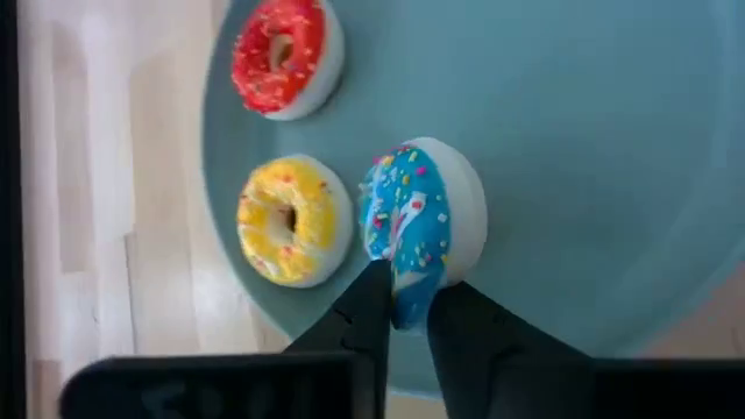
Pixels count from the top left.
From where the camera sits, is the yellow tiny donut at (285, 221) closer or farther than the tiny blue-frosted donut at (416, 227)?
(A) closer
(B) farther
B
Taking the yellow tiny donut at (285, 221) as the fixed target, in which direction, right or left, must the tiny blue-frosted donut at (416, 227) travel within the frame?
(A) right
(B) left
B
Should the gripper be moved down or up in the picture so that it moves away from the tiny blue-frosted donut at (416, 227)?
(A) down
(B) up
A
